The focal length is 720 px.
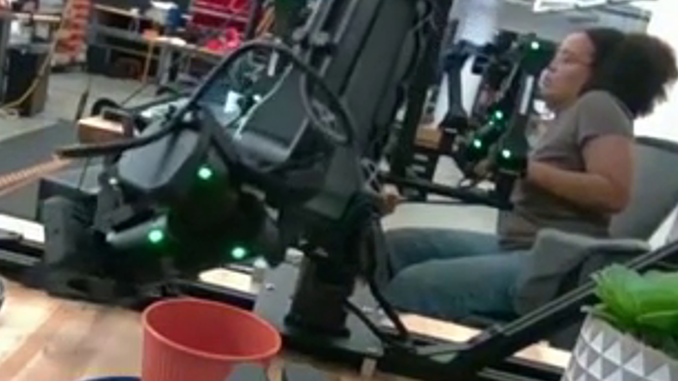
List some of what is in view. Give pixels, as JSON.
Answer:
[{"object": "person", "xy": [555, 136]}]

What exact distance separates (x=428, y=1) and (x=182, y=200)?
257 mm

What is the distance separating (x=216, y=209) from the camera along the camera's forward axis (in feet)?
1.668

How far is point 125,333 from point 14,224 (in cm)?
25.1

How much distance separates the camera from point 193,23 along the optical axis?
5.187 m

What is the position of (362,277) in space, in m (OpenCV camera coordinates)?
(0.020, 0.082, 0.669)

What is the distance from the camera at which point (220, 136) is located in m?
0.499

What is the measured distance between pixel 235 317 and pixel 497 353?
0.317 metres

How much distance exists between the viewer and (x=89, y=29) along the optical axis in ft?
17.077

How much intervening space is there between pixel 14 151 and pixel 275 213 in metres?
4.325

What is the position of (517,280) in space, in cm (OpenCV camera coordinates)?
(38.8, 20.4, 165.8)

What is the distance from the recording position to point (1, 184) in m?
3.665

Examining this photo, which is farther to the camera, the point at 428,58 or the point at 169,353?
the point at 428,58

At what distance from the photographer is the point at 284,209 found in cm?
53.5

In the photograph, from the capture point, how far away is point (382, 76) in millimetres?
580

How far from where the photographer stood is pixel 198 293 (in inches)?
27.67
